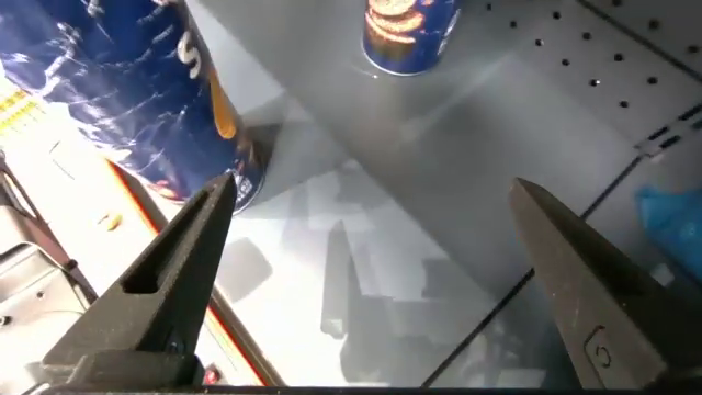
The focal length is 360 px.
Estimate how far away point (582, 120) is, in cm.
26.7
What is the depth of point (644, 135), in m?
0.244
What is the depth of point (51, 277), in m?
0.355
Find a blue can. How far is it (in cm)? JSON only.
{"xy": [410, 25], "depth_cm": 24.1}
